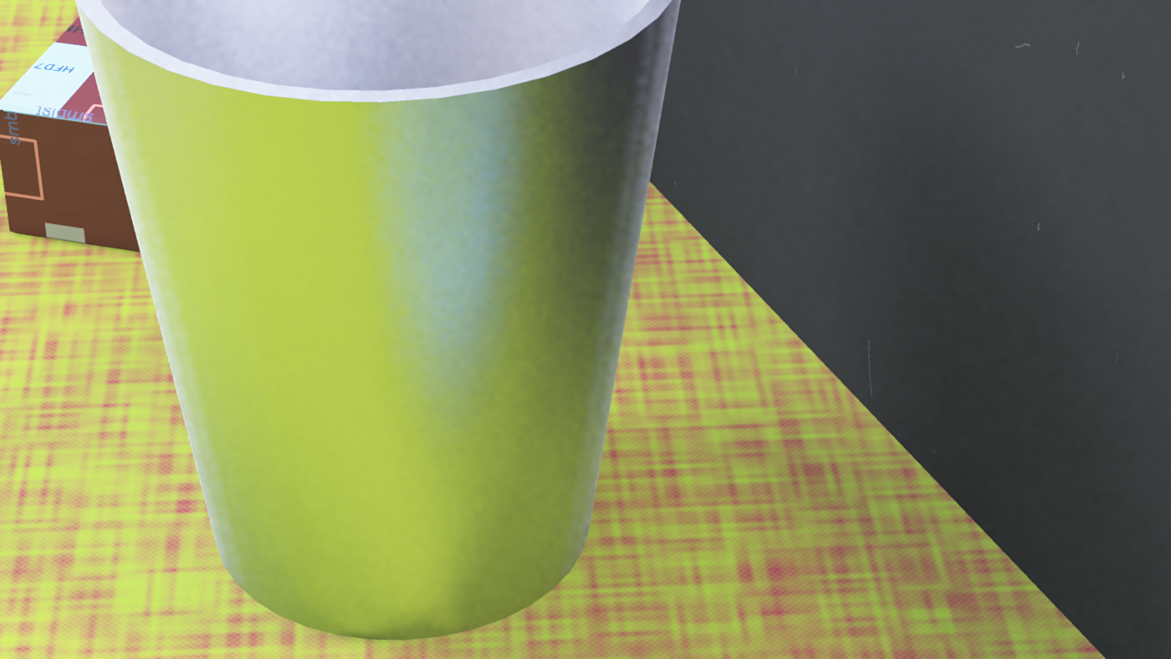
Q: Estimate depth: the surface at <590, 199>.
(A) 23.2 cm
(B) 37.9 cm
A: B
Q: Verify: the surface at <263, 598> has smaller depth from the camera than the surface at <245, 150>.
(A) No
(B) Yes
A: A
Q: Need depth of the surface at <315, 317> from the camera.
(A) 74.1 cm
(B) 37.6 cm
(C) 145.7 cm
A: B
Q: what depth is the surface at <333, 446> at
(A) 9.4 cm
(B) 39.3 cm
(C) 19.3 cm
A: B
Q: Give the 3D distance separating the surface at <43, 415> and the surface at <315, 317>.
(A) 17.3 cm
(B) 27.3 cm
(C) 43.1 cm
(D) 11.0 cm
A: D
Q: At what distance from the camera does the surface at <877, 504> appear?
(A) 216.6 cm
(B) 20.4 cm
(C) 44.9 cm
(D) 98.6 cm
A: C
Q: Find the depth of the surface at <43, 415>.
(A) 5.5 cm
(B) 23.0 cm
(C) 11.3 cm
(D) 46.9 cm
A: D
